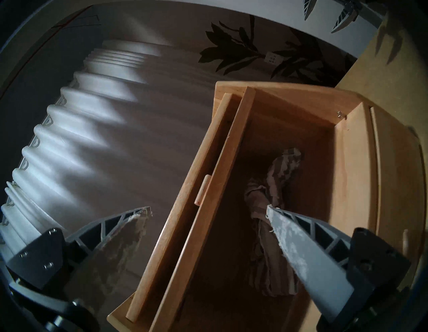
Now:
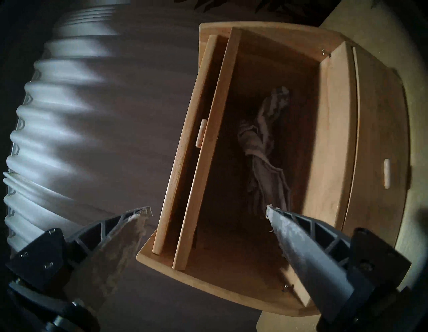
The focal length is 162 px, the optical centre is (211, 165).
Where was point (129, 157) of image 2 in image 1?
[133, 199]
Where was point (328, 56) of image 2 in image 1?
[344, 118]
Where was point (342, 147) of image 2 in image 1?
[362, 219]
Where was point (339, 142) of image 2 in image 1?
[359, 213]
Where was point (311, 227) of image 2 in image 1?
on the gripper
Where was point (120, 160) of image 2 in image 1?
[123, 200]
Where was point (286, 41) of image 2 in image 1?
[300, 103]
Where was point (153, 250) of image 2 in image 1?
[127, 316]
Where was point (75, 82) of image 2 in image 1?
[96, 117]
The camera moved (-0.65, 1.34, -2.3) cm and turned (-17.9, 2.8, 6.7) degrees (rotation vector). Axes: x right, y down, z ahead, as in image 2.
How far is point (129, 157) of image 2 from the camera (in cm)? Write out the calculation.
Same point in image 1: (133, 199)
Lens distortion: small
Without the rotation = (133, 199) rotated by (17.9, -2.8, -6.7) degrees = (127, 157)
Disparity in x = 127 - 129 = -2 px, too small to triangulate
Estimated depth ≈ 104.5 cm
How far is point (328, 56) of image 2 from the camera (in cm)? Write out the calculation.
Same point in image 1: (344, 118)
Lens distortion: too large to triangulate
Estimated depth ≈ 23.0 cm
